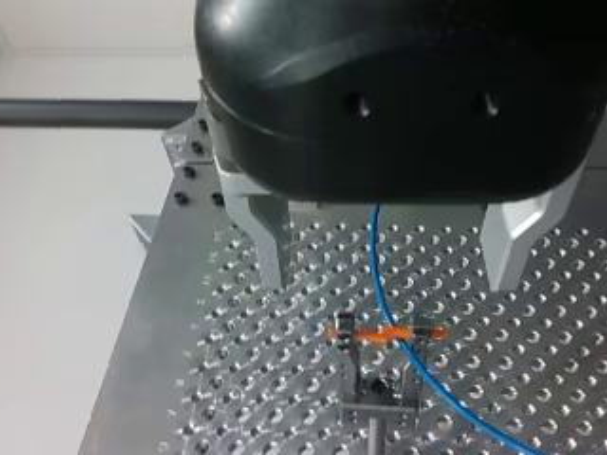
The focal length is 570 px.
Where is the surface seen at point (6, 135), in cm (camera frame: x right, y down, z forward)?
(-81.3, -25.2, 166.8)

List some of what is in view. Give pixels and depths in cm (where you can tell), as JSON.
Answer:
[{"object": "post", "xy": [376, 433], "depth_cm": 25.3}, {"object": "orange clip", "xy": [386, 336]}]

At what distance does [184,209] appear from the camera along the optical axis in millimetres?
465

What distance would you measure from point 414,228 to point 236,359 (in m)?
0.164

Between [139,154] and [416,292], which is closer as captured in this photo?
[416,292]

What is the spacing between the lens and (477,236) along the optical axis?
0.421 meters

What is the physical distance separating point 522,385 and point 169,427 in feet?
0.701

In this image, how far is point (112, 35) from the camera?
1818mm

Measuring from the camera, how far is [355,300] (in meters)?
0.394

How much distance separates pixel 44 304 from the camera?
129.0 centimetres

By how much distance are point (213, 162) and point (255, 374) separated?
0.207 meters

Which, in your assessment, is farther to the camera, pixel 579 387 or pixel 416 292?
pixel 416 292

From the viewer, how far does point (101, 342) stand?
3.993 feet

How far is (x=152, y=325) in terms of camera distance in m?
0.396

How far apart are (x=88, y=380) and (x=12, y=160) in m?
0.734

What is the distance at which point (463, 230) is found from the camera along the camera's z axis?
42.6 cm

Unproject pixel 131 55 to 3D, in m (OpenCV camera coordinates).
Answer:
(-0.530, -0.532, 1.862)

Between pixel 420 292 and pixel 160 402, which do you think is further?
pixel 420 292
